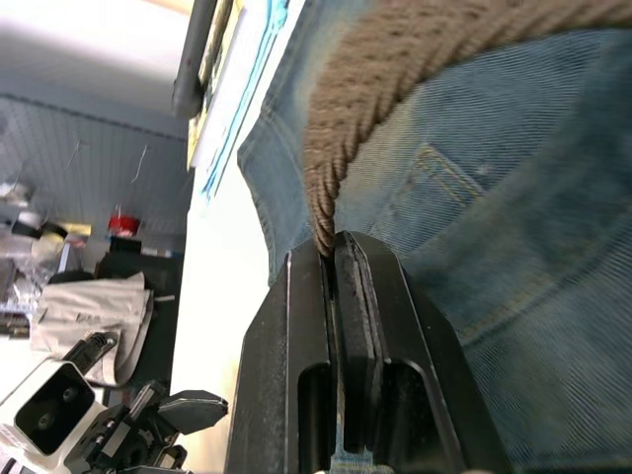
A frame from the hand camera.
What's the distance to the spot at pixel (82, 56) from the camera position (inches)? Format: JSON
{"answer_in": 33.8}
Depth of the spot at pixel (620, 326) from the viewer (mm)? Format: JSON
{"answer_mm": 92}
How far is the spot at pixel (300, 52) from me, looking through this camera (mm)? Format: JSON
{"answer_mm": 325}
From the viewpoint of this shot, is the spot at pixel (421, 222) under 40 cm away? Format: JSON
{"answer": true}
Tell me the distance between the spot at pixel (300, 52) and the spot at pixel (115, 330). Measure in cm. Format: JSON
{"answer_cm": 111.3}
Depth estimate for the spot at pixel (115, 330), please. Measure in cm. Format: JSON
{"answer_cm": 115.5}
